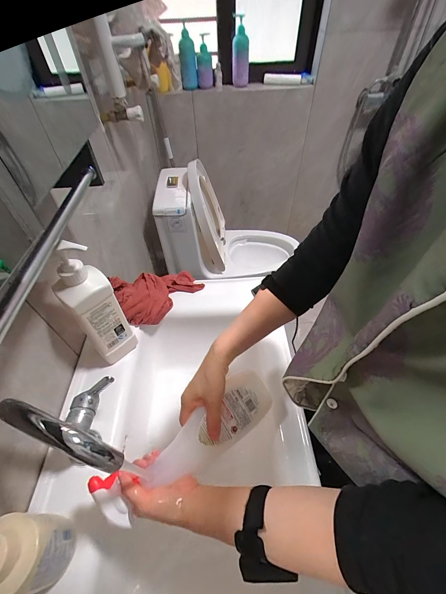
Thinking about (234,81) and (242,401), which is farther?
(234,81)

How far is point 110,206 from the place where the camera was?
3.585 feet

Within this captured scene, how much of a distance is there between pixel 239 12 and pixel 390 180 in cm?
154.4

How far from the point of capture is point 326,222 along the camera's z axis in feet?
1.127

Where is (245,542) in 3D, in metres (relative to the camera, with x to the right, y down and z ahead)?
(0.026, 0.282, 0.301)

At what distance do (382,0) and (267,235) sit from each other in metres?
1.008

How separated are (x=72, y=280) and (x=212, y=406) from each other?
303 mm

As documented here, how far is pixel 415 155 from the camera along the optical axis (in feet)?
0.592

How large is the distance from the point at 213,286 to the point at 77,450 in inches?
19.78

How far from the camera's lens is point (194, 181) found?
1140 mm

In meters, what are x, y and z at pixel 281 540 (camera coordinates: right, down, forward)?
(0.062, 0.257, 0.278)

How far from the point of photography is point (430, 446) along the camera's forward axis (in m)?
0.180

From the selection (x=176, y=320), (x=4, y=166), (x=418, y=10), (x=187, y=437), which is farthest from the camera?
(x=4, y=166)

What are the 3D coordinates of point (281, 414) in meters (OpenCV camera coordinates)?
(0.114, 0.229, 0.519)

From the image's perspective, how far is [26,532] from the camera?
313mm

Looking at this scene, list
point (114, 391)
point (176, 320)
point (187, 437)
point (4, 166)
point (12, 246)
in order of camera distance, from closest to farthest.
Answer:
1. point (187, 437)
2. point (114, 391)
3. point (176, 320)
4. point (4, 166)
5. point (12, 246)

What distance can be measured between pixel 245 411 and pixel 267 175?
4.933 ft

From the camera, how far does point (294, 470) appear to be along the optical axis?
0.467m

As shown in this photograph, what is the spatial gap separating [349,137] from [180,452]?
1656 mm

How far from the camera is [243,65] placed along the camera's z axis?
51.76 inches

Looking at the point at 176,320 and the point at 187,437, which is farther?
the point at 176,320

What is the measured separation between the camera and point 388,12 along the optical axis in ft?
3.642

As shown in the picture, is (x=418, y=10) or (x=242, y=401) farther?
(x=418, y=10)
